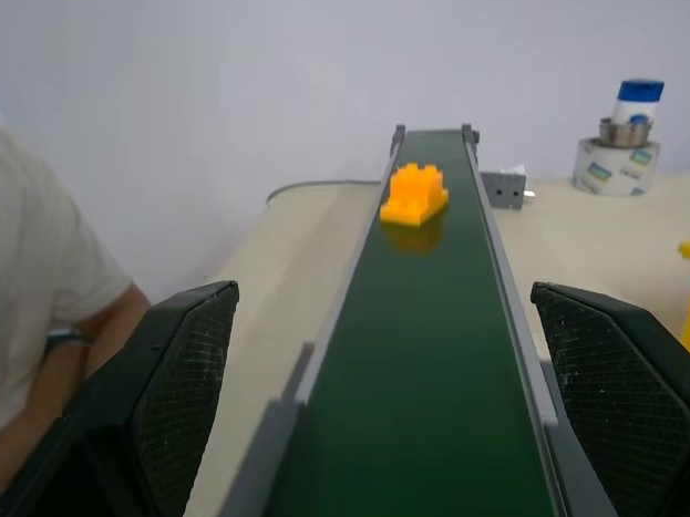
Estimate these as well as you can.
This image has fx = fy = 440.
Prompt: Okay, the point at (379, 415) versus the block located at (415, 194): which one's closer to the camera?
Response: the point at (379, 415)

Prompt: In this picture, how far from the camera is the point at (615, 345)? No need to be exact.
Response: 0.07 meters

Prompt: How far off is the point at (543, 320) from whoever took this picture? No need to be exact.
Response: 0.10 meters

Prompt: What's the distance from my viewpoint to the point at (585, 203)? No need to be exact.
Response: 0.54 meters

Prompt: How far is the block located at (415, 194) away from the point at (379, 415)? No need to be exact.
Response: 0.20 meters

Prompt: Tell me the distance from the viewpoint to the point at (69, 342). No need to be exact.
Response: 0.62 meters

